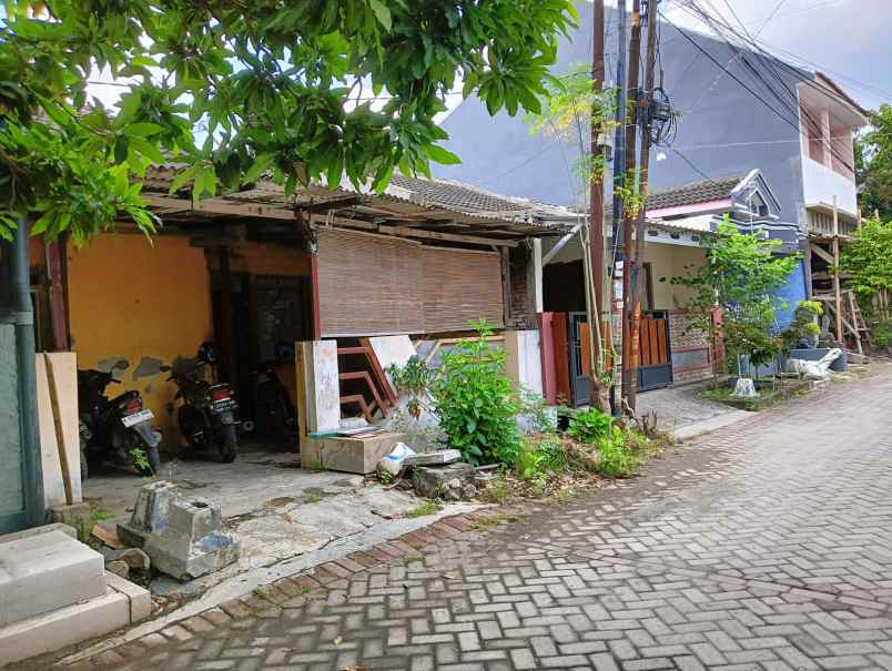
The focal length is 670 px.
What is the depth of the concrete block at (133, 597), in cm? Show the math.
Endpoints: (106, 570), (137, 622)
Actual size ≈ 32.7 cm
Size in pixels = √((137 - 106)² + (622 - 570)²) = 61 px
Distance = focal length × actual size / size in pixels = 670 × 32.7 / 61 = 359.2 cm
